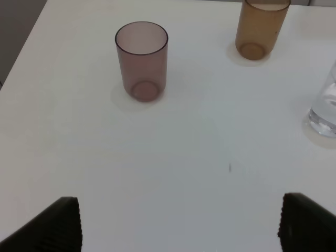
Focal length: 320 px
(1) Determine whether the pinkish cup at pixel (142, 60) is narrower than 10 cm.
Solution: yes
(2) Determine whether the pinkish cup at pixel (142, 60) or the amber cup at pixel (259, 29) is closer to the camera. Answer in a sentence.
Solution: Depth-wise, of the pinkish cup at pixel (142, 60) and the amber cup at pixel (259, 29), the nearer is the pinkish cup.
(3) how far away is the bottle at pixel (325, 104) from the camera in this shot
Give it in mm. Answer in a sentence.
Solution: The distance from the camera to the bottle at pixel (325, 104) is 398 mm.
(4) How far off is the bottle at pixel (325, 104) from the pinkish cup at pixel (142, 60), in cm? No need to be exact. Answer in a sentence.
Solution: A string stretched from the pinkish cup at pixel (142, 60) to the bottle at pixel (325, 104) would measure 23 cm.
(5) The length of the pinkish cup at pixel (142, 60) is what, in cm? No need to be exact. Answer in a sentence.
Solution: The object referred to as the pinkish cup at pixel (142, 60) is roughly 10 cm long.
